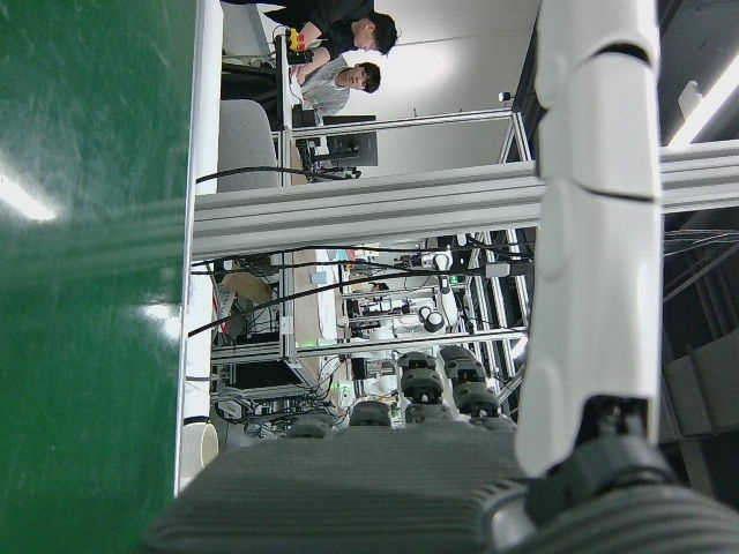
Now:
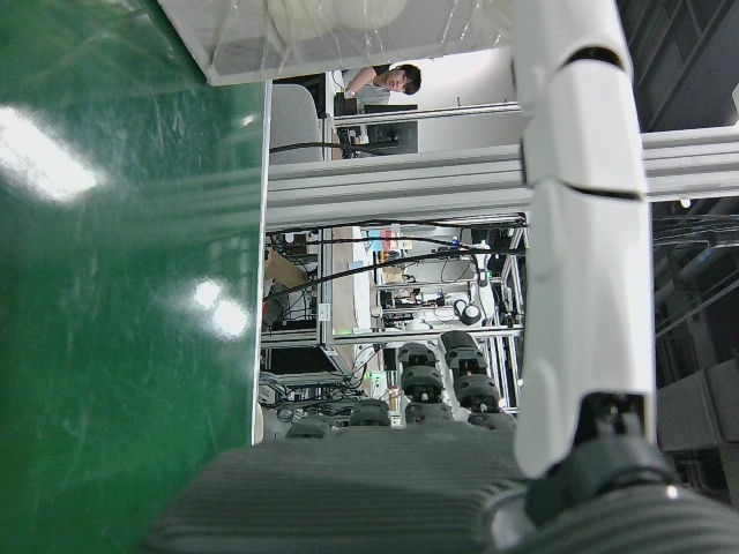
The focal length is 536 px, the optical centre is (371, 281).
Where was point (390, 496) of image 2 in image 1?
on the gripper
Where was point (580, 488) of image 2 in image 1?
on the gripper
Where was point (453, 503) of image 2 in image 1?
on the gripper
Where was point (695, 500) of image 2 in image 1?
on the gripper
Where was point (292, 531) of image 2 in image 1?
on the gripper
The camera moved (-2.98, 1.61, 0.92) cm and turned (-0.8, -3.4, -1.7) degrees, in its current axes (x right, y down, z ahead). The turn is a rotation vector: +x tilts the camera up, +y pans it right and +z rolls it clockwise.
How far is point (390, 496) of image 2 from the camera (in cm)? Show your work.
Same point in image 1: it moves with the camera, so can't triangulate
Depth ≈ 8.5 cm
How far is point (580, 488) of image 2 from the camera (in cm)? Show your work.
Same point in image 1: it moves with the camera, so can't triangulate
Depth ≈ 6.9 cm
